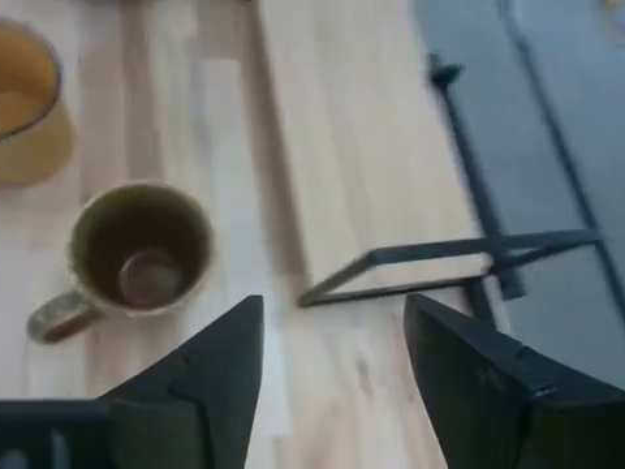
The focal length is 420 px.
The olive mug at pixel (138,248) vs the surface at (615,87): is the first one farther from the camera? (yes/no)
No.

Checking: how far is the surface at (180,176) from my camera right now? (Unit: cm)
44.0 centimeters.

The surface at (475,107) is how far from the camera? (Unit: cm)
190.5 centimeters.

